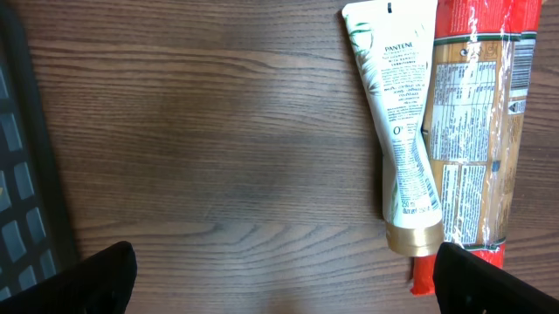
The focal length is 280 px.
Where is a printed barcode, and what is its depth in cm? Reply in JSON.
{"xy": [522, 57], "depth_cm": 22.2}
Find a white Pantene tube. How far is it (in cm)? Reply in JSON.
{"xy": [390, 25], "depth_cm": 22.1}
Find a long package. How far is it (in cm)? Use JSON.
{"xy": [486, 29], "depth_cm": 21.8}
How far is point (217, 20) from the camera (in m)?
0.236
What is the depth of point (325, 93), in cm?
25.3
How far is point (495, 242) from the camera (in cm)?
25.3
